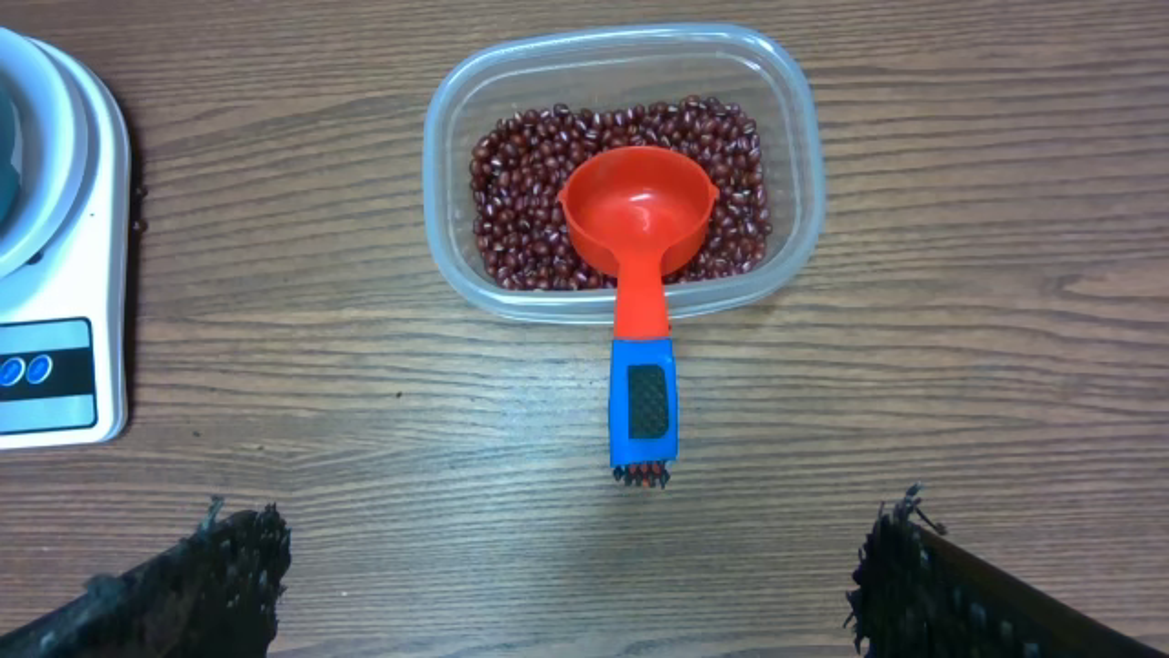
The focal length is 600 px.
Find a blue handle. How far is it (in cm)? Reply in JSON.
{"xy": [643, 381], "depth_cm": 20.3}
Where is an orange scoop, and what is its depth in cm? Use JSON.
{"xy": [640, 194], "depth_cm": 28.3}
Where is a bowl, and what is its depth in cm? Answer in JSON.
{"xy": [603, 70], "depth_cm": 25.6}
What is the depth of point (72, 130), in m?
0.29
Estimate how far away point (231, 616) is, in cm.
8.0
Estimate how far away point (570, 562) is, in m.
0.28
